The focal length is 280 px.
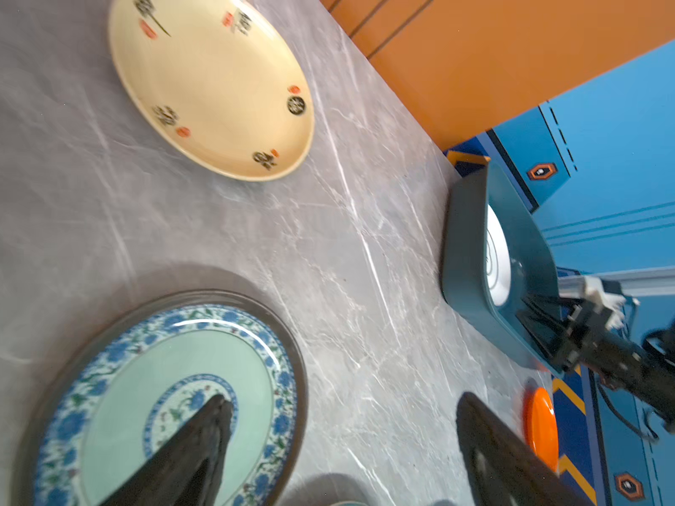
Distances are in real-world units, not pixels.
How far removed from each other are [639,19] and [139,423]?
565mm

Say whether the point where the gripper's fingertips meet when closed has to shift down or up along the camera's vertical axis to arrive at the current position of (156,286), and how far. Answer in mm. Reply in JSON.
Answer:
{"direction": "up", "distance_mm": 29}

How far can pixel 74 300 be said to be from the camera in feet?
0.520

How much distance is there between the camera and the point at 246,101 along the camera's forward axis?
0.248m

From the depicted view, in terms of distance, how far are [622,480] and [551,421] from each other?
19.9 centimetres

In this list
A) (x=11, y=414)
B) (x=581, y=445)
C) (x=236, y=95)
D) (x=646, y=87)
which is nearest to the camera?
(x=11, y=414)

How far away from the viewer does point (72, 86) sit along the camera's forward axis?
0.171m

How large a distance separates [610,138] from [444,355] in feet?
1.297

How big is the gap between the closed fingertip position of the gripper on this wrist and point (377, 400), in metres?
0.222

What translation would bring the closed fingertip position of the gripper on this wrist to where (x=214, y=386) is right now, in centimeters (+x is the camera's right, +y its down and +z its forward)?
(-8.4, 3.5, 10.0)

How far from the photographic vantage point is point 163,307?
17.4 centimetres

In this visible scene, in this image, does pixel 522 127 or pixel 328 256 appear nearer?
pixel 328 256

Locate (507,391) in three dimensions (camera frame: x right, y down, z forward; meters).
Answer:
(0.307, 0.233, 0.505)

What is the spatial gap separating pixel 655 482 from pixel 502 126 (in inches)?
28.96

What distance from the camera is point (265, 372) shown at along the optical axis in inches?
8.58

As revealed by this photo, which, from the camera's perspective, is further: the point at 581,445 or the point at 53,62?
the point at 581,445

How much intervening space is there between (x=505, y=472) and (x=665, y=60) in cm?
50.0

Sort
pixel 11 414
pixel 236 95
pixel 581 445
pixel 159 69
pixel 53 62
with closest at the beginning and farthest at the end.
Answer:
pixel 11 414 < pixel 53 62 < pixel 159 69 < pixel 236 95 < pixel 581 445

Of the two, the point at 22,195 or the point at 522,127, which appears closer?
the point at 22,195

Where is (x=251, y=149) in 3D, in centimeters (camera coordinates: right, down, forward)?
(-7.3, -8.2, 24.2)

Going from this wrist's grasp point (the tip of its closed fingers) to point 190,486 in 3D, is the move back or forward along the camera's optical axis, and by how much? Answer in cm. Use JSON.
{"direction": "back", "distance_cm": 2.4}

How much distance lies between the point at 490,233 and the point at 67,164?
550 mm

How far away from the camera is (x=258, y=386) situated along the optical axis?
0.214 m

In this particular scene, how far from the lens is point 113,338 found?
0.513ft

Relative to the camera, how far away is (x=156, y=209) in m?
0.190

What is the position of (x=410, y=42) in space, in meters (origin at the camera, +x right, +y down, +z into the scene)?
(0.097, -0.259, 0.367)

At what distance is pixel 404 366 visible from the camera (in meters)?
0.329
